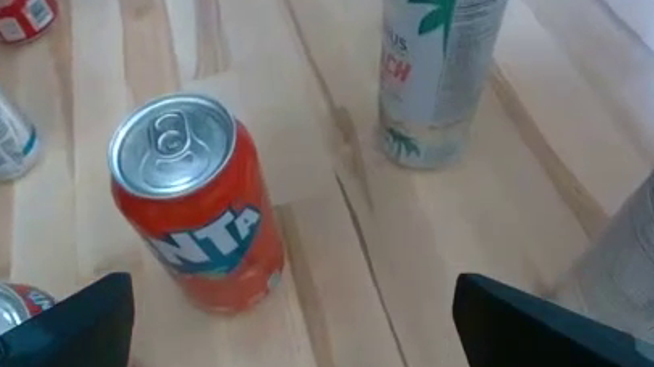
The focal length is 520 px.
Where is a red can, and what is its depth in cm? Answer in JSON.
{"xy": [187, 182], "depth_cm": 20.4}
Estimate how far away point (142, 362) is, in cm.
29.5
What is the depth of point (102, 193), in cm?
36.2
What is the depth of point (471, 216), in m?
0.307
